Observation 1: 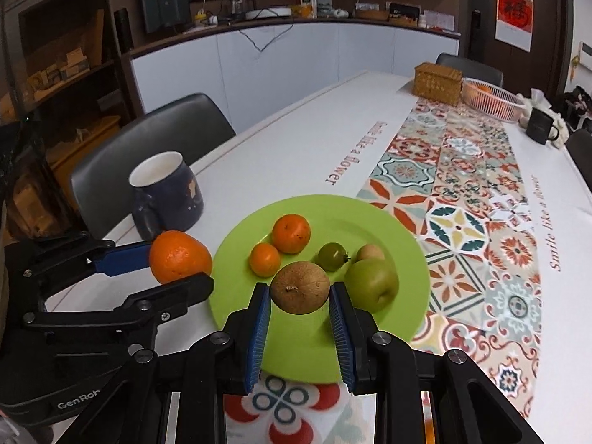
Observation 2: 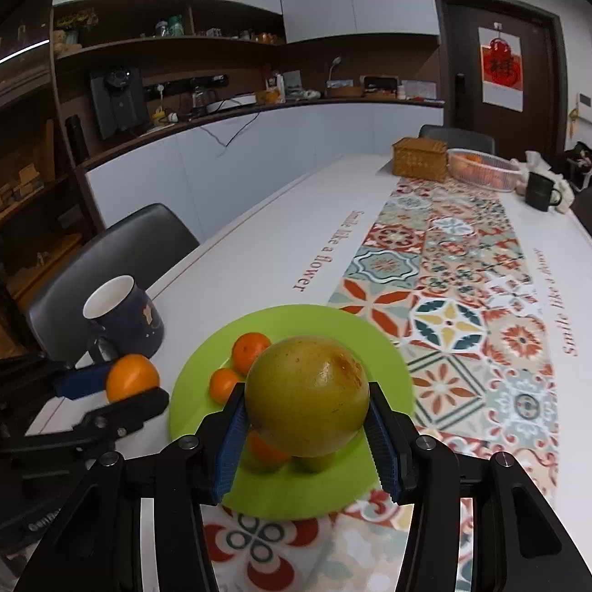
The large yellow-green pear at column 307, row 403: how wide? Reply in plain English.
About 4.4 centimetres.

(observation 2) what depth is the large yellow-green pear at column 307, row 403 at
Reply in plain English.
I'd say 8.6 centimetres.

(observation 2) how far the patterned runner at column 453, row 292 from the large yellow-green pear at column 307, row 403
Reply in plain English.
Approximately 31.7 centimetres.

